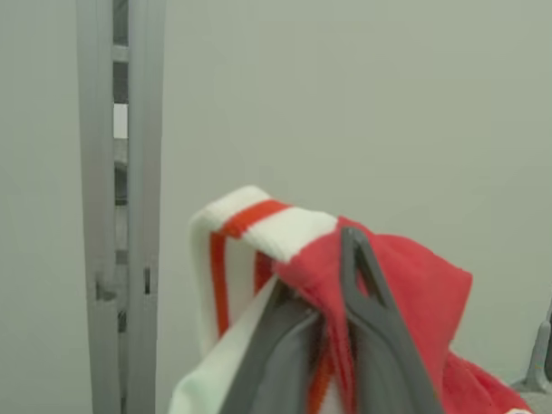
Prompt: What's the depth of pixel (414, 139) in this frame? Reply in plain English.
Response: Along the camera's viewing axis, pixel (414, 139) is 69 cm out.

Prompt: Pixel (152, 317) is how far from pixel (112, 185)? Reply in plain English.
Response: The distance from pixel (112, 185) to pixel (152, 317) is 18 cm.

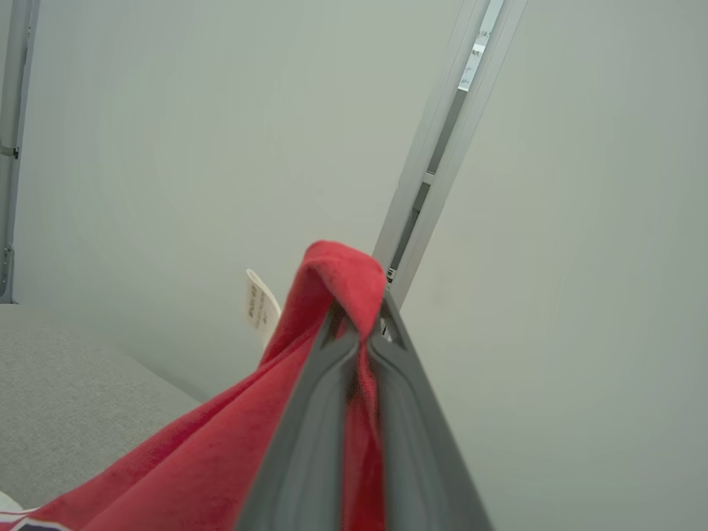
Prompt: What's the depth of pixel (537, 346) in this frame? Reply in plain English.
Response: Along the camera's viewing axis, pixel (537, 346) is 58 cm out.

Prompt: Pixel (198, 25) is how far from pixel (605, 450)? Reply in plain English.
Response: The distance from pixel (605, 450) to pixel (198, 25) is 103 cm.

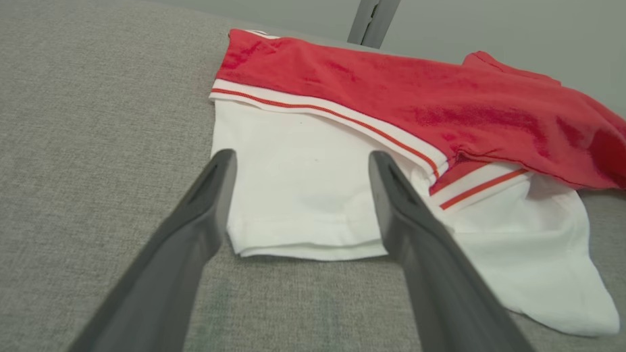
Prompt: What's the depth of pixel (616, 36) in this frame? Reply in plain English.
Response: Along the camera's viewing axis, pixel (616, 36) is 72 cm out.

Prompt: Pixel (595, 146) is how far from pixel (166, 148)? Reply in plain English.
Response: The distance from pixel (166, 148) to pixel (595, 146) is 29 cm.

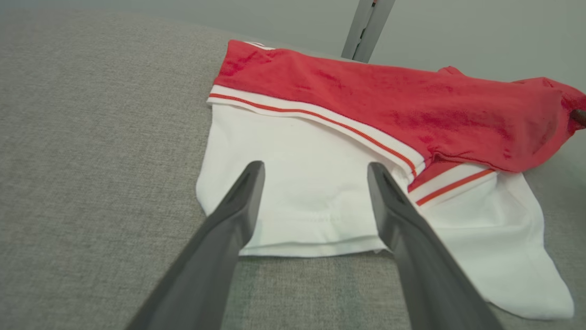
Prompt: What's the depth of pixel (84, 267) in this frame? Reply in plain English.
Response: Along the camera's viewing axis, pixel (84, 267) is 12 cm out.

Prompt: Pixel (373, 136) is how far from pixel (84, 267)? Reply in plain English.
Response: The distance from pixel (84, 267) to pixel (373, 136) is 17 cm.

